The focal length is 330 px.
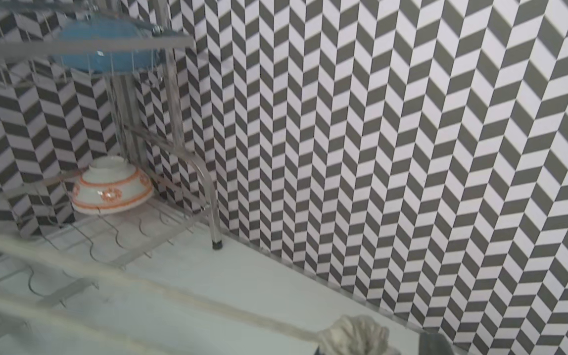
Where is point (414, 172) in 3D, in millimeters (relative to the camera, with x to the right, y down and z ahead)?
(174, -6, 414)

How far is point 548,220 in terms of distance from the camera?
0.335 meters

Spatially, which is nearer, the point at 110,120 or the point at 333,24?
the point at 333,24

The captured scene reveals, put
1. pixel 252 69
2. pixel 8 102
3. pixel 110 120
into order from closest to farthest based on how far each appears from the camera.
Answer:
pixel 252 69, pixel 8 102, pixel 110 120

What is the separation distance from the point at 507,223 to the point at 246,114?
1.324 feet

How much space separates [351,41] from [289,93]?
0.402ft

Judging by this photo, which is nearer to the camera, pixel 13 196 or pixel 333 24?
pixel 333 24

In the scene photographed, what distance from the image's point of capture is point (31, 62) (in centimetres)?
58.3

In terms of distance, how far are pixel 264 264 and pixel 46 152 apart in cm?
41.0

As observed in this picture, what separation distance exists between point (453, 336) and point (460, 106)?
0.333 m

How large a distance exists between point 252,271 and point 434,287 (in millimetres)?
308

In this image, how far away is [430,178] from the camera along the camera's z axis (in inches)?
15.91

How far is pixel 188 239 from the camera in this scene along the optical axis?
67.4 cm

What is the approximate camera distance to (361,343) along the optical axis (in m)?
0.084

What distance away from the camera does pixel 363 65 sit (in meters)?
0.396

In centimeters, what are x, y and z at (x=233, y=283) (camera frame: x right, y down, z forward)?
(-7.5, 16.3, 58.8)

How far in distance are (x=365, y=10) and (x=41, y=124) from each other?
558mm

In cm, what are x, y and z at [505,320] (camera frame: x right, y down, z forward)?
(30.3, 18.3, 41.7)

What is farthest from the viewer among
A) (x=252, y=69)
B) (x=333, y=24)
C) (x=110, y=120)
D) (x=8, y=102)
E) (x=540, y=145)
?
(x=110, y=120)

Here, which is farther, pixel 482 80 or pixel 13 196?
pixel 13 196

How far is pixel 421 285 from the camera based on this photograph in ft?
1.575

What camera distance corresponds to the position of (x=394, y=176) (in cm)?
43.5

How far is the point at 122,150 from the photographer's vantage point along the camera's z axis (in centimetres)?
74.7
